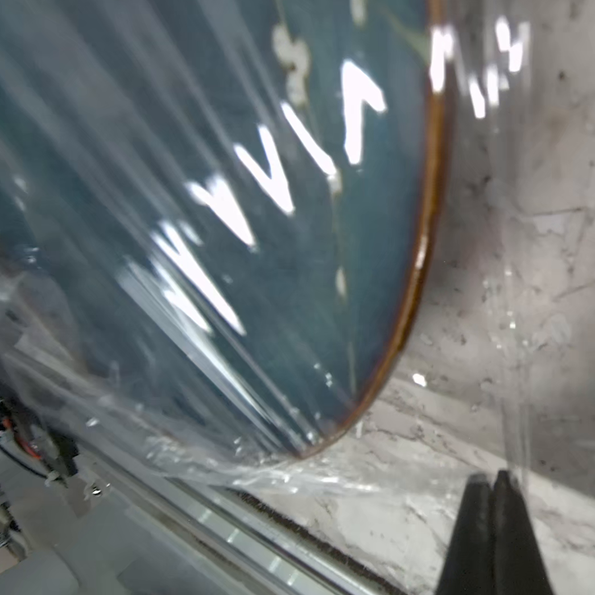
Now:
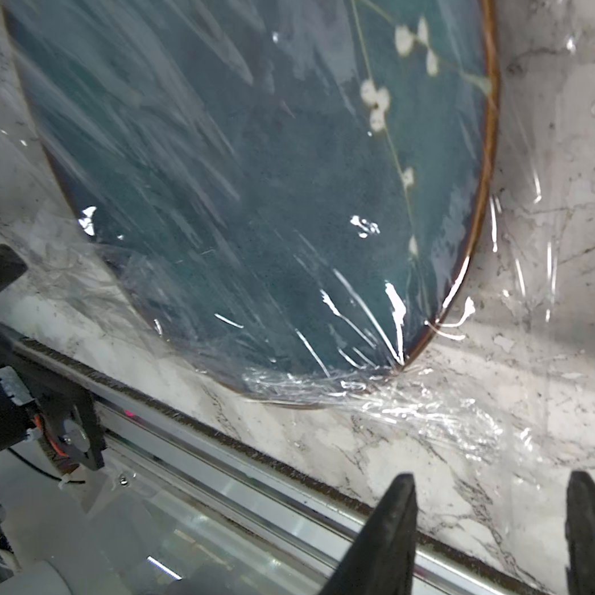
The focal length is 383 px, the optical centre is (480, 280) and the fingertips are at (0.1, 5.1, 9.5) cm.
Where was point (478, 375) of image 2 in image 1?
[461, 428]
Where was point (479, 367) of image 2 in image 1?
[462, 417]
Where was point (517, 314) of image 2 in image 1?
[511, 355]
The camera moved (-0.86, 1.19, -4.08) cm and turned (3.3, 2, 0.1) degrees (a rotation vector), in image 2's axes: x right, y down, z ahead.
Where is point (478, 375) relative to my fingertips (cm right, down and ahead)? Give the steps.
Same point in image 1: (461, 428)
Lens distortion: small
With the camera's turn undone = (461, 428) rotated by (-3.3, -2, -0.1) degrees = (447, 454)
Parallax in y = 454 - 375 = 79 px
Pixels from centre = 454 - 280 = 174 px
Depth = (focal length * move down - pixels from centre * move ahead) / parallax = (383 * 1.19 - 174 * (-4.08)) / 79 = (455.77 - (-709.92)) / 79 = 1165.69 / 79 = 14.8 cm
Right of the camera: about -0.1 cm
Down from the camera: about 3.4 cm
Offset = (right, down, depth) - fingertips = (-0.1, 3.4, 14.8) - (0.1, 5.1, 9.5) = (-0.2, -1.7, 5.3) cm
If I closed now, would that point be between the fingertips? no
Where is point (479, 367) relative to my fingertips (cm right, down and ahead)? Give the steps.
Same point in image 1: (462, 417)
Lens distortion: small
With the camera's turn undone = (462, 417) rotated by (-3.3, -2, -0.1) degrees = (448, 443)
Parallax in y = 443 - 367 = 76 px
Pixels from centre = 443 - 280 = 163 px
Depth = (focal length * move down - pixels from centre * move ahead) / parallax = (383 * 1.19 - 163 * (-4.08)) / 76 = (455.77 - (-665.04)) / 76 = 1120.81 / 76 = 14.7 cm
Right of the camera: about 0.0 cm
Down from the camera: about 3.1 cm
Offset = (right, down, depth) - fingertips = (0.0, 3.1, 14.7) - (0.1, 5.1, 9.5) = (-0.1, -2.0, 5.2) cm
If I closed now, would that point be between the fingertips? no
